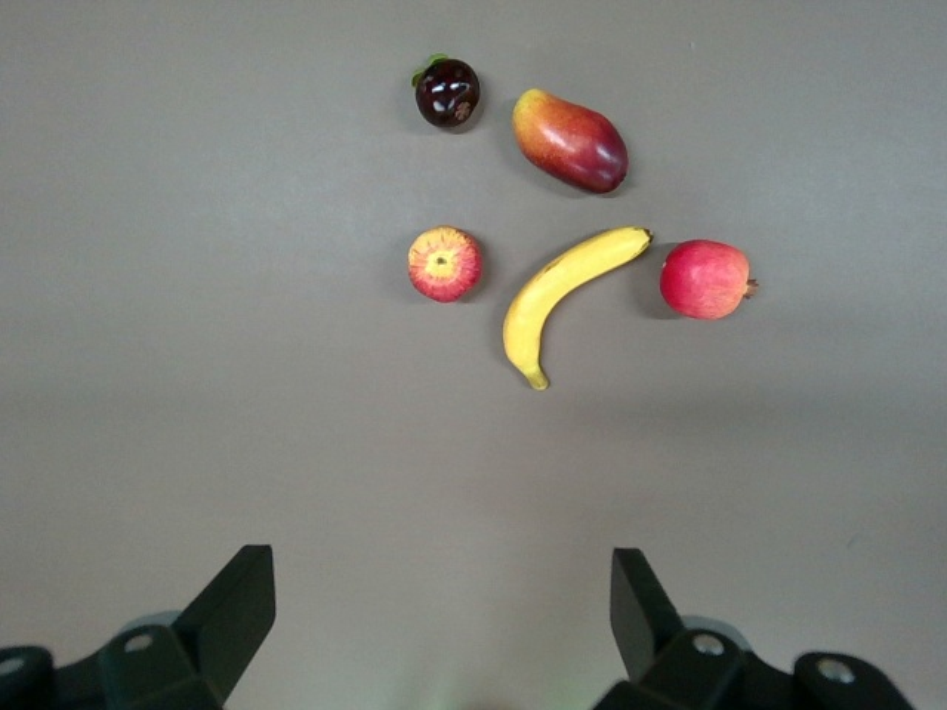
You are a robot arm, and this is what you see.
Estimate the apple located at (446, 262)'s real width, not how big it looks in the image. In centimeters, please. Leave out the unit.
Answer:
7
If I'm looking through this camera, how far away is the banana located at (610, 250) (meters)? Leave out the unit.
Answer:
0.55
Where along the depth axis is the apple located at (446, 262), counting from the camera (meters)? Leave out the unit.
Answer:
0.53
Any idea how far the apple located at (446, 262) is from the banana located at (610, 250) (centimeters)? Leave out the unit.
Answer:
16
